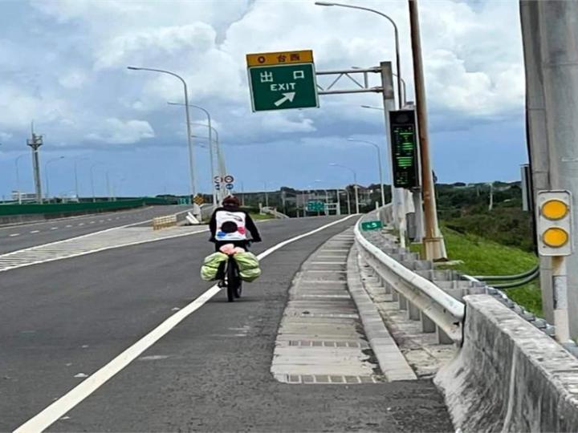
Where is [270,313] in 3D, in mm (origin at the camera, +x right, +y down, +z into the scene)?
(-243, 1313, 13756)

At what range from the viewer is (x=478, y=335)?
692cm

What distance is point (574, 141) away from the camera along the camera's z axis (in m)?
9.60

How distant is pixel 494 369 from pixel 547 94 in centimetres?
422

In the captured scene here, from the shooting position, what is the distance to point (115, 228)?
180 ft

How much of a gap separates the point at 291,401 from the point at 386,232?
2931cm

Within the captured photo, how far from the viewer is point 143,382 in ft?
27.8

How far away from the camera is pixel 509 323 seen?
20.1 ft

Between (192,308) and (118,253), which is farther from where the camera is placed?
(118,253)

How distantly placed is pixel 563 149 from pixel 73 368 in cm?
498

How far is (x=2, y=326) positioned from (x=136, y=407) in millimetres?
5664

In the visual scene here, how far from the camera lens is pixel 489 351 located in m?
6.41

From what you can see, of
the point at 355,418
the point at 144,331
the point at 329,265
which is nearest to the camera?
the point at 355,418

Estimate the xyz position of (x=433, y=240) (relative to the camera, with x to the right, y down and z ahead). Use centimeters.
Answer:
(334, 57, 2376)

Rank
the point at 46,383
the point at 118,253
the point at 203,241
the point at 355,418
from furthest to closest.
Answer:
the point at 203,241
the point at 118,253
the point at 46,383
the point at 355,418

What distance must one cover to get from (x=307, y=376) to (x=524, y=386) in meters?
3.97

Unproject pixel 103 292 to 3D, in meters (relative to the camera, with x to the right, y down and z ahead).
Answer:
(-3.15, 1.29, 17.27)

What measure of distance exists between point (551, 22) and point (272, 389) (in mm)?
4295

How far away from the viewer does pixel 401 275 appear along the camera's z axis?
38.0ft

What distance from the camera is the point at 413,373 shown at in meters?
8.65

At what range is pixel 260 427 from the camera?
6807 mm

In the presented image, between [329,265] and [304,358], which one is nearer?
[304,358]

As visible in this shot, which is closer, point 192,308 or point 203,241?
point 192,308
